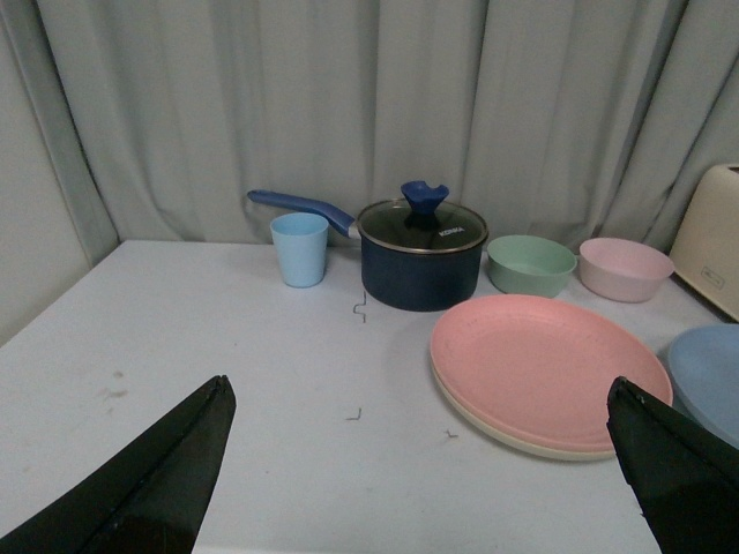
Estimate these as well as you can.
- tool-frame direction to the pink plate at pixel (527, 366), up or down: down
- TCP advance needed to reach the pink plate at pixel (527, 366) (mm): 295
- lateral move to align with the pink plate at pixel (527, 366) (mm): right by 157
